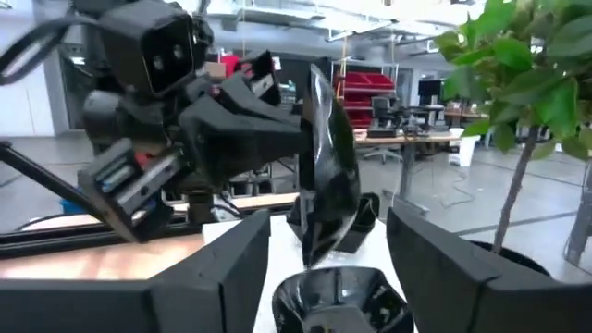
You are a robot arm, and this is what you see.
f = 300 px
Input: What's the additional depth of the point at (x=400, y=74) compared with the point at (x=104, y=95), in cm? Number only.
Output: 478
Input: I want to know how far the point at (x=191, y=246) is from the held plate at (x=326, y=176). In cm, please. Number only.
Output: 51
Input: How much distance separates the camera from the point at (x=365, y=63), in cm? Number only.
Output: 491
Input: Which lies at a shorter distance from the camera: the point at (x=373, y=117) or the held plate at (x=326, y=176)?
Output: held plate at (x=326, y=176)
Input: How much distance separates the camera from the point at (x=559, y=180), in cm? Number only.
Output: 388
